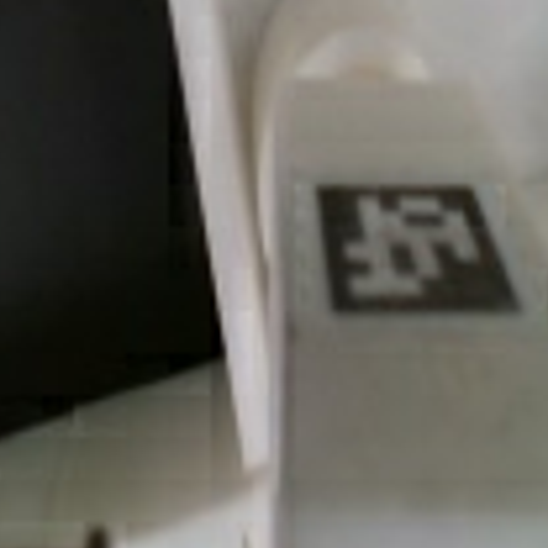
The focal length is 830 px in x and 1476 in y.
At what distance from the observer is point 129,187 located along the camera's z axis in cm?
16.5

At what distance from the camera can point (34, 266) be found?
16.8 cm

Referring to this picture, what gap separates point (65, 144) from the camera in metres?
0.162

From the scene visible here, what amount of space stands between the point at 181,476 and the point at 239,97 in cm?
4.2

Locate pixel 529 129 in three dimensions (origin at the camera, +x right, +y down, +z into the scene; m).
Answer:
(0.051, -0.016, 0.165)

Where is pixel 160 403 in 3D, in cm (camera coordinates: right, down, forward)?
(-2.3, 1.5, 17.3)

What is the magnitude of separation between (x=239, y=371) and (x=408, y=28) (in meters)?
0.045

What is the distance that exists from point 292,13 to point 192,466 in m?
0.052

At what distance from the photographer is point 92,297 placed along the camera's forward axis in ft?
0.561

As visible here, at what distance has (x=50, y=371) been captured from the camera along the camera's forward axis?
0.174 metres

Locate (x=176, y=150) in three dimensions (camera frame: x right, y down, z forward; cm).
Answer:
(-1.9, -1.4, 16.4)

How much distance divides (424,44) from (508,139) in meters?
0.021

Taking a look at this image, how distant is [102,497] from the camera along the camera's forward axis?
0.160 m

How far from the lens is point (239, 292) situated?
139 millimetres

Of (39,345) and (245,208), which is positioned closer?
(245,208)

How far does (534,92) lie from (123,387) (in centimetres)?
9.1

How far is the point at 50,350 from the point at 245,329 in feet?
0.172

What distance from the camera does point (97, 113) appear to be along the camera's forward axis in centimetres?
16.1

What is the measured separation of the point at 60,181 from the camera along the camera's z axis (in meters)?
0.164
